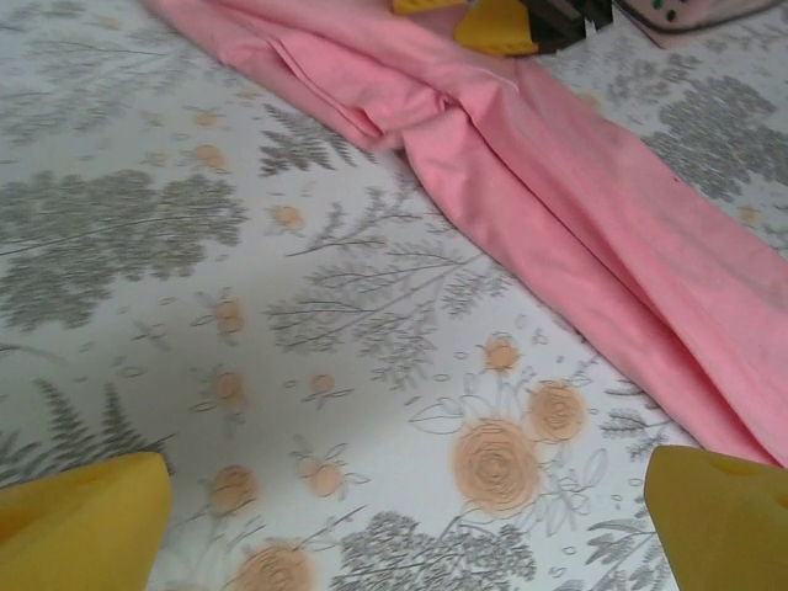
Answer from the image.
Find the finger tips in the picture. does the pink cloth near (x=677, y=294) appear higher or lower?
higher
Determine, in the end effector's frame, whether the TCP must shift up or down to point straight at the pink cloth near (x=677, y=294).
down
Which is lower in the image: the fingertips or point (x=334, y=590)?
point (x=334, y=590)
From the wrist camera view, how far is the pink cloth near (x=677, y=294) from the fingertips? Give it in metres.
0.222
